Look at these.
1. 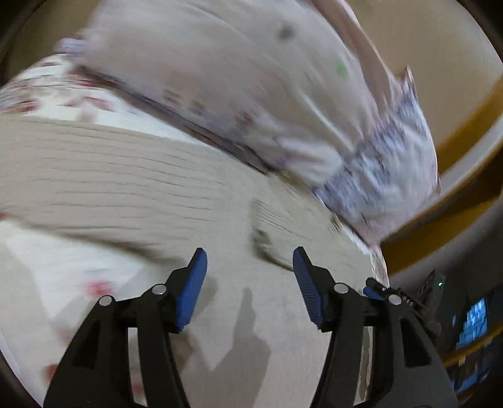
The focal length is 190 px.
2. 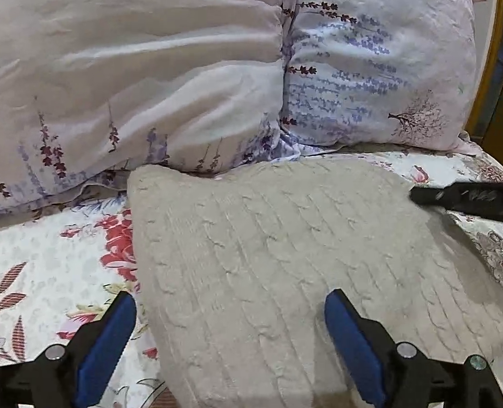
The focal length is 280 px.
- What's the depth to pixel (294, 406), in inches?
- 4 inches
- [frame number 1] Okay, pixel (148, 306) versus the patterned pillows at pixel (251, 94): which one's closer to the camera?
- Pixel (148, 306)
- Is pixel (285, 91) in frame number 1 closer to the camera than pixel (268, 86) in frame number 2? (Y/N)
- Y
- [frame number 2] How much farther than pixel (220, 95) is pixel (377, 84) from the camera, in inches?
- 3 inches
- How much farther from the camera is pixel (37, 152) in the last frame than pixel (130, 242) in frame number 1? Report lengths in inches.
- 2 inches
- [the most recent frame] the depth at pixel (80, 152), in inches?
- 8 inches
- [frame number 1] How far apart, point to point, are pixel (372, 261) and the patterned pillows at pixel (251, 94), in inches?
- 25 inches
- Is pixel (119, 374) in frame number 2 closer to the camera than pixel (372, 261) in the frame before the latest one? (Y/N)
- Y
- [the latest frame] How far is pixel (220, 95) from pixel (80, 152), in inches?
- 5 inches
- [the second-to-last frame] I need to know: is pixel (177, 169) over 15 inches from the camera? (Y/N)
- N
